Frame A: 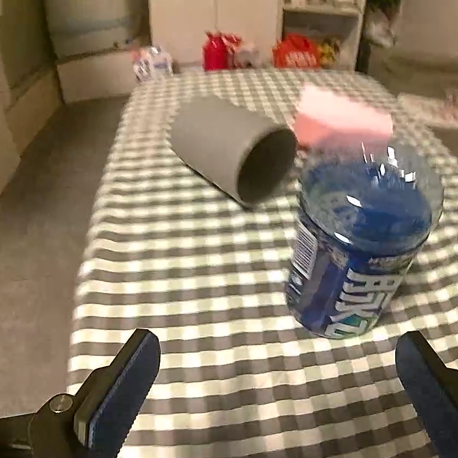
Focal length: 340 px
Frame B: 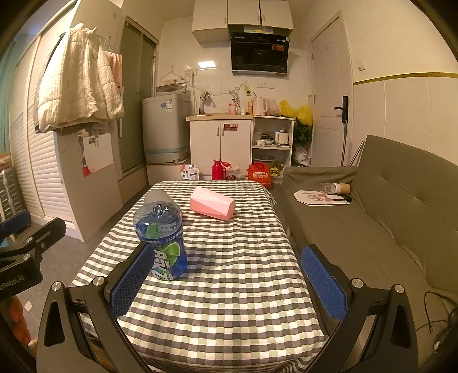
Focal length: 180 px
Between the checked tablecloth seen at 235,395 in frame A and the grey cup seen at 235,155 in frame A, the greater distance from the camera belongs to the grey cup.
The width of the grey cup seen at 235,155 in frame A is 2.7 in.
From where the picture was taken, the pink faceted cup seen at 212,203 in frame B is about 15.6 in away.
